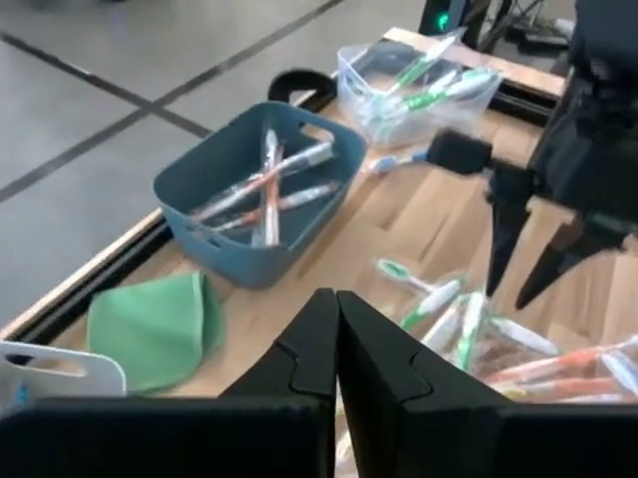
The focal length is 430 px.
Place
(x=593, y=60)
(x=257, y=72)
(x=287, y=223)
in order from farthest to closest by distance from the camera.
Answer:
(x=257, y=72) > (x=287, y=223) > (x=593, y=60)

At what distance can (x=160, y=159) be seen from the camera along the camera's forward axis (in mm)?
1835

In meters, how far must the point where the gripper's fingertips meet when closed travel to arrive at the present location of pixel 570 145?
0.198

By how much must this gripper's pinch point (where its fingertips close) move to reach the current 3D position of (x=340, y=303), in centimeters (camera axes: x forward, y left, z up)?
(-1.4, -0.1, 0.6)

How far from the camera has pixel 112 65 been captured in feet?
7.745

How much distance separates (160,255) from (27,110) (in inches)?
83.58

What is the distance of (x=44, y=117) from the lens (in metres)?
1.978

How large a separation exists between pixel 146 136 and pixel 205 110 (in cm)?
33.4

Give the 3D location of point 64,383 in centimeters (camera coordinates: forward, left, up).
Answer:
(28.9, 17.9, -10.1)

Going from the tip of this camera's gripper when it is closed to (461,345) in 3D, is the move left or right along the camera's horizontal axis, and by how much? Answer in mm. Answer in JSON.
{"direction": "right", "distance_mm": 117}

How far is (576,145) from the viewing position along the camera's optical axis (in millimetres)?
237

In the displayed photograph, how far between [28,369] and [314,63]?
2.553 meters

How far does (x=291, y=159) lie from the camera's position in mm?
458

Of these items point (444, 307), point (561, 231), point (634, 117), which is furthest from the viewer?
point (444, 307)

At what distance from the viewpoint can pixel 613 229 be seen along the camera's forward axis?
277mm

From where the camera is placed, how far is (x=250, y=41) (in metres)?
2.688

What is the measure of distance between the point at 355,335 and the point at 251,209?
1.319ft

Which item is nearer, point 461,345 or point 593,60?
point 593,60

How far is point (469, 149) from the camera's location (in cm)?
29.5

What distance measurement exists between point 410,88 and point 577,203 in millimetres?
425

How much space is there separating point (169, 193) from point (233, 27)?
2797mm

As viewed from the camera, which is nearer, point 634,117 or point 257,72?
point 634,117

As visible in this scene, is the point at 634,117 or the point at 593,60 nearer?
the point at 593,60

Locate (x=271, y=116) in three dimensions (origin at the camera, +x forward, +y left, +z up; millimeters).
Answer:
(498, 56, 142)

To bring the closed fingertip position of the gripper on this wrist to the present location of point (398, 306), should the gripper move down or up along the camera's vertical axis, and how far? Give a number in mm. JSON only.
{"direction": "down", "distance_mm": 44}

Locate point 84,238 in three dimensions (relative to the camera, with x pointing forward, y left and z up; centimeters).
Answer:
(149.9, 84.7, 0.2)

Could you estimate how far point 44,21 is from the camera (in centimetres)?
265.2
